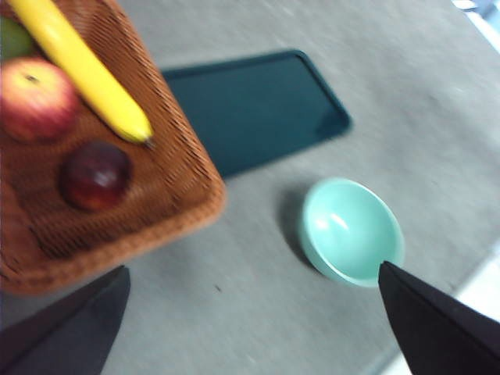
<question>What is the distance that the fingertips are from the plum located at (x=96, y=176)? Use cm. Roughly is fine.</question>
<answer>The straight-line distance between the gripper tips and the plum located at (x=96, y=176) is 22 cm.</answer>
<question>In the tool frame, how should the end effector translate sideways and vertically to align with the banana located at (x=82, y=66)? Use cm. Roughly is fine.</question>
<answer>The alignment correction needed for the banana located at (x=82, y=66) in the gripper's own frame is 17 cm to the left and 6 cm up.</answer>
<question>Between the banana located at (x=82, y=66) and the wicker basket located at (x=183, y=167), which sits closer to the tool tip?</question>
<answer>The jaws are nearer to one of the banana located at (x=82, y=66) and the wicker basket located at (x=183, y=167), namely the wicker basket.</answer>
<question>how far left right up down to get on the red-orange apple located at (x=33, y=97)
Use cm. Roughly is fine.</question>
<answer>The alignment correction needed for the red-orange apple located at (x=33, y=97) in the gripper's frame is 19 cm to the left and 4 cm up.</answer>
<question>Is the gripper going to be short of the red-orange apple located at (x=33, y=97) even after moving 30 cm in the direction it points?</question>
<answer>nope</answer>
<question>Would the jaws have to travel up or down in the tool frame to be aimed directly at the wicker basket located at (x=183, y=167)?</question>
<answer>In the gripper's own frame, the vertical direction toward the wicker basket located at (x=183, y=167) is down.</answer>
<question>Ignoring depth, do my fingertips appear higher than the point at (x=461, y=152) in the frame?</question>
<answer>Nope.</answer>
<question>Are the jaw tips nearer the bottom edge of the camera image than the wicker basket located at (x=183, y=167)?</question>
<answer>Yep.</answer>
